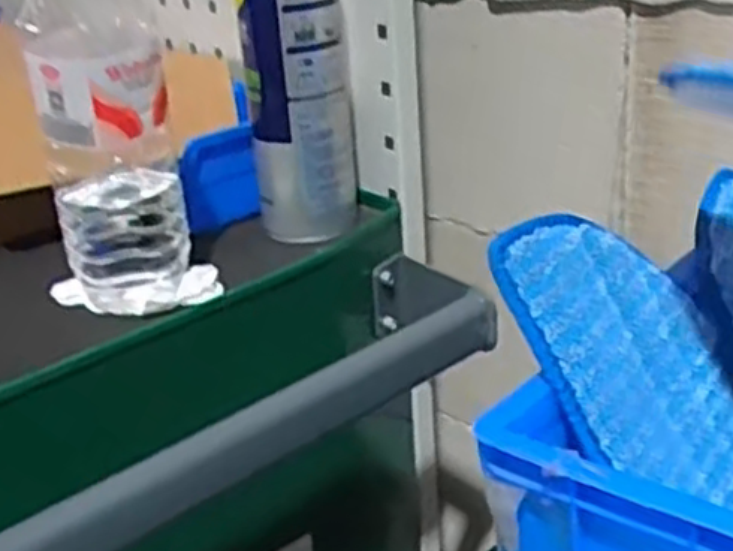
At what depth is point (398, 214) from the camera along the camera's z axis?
2.173 feet

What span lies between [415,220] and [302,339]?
0.117 meters

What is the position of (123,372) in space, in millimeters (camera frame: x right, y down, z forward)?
(-133, 53, 533)

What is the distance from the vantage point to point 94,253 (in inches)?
22.35

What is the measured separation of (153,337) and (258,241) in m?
0.138

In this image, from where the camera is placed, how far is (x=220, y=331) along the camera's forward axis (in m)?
0.582

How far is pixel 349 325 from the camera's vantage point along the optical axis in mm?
670

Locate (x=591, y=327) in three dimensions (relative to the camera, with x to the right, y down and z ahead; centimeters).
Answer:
(10.5, 2.4, 45.3)

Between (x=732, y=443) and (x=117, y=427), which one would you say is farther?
(x=117, y=427)

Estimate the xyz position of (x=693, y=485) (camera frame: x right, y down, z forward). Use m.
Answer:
(0.156, 0.101, 0.467)

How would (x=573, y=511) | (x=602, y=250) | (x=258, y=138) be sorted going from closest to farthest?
(x=573, y=511), (x=602, y=250), (x=258, y=138)

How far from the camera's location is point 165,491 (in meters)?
0.484

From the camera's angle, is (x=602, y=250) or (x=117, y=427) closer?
(x=602, y=250)

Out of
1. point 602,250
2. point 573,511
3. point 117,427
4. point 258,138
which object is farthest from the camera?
point 258,138

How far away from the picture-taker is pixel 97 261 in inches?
21.69

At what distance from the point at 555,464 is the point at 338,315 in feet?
0.947

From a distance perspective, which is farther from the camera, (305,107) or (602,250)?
(305,107)

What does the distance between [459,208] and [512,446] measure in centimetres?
41.5

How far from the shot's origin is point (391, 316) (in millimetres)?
675

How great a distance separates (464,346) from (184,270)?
0.588ft

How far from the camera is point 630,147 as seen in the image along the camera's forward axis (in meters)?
0.656

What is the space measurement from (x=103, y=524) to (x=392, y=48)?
0.339 m

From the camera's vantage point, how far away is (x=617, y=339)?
463 millimetres
